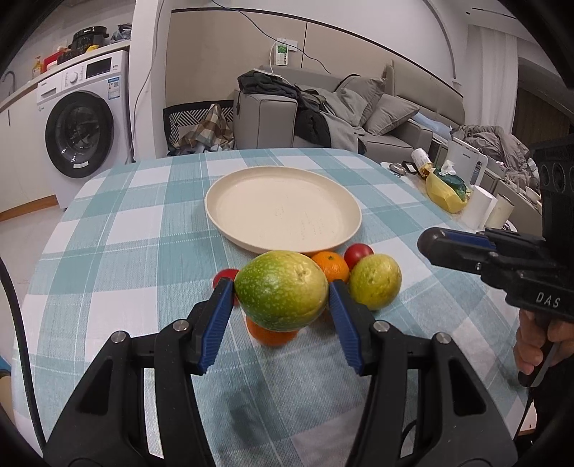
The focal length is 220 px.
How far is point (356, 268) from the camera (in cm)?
17.9
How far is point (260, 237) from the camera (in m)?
0.247
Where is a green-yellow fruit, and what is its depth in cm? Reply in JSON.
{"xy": [282, 289], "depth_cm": 10.1}
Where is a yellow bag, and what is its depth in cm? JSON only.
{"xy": [441, 193], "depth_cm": 54.8}
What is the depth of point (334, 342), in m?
0.157
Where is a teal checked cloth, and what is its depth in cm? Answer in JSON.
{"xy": [134, 252], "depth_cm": 20.6}
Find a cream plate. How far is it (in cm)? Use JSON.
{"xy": [264, 208], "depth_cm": 29.1}
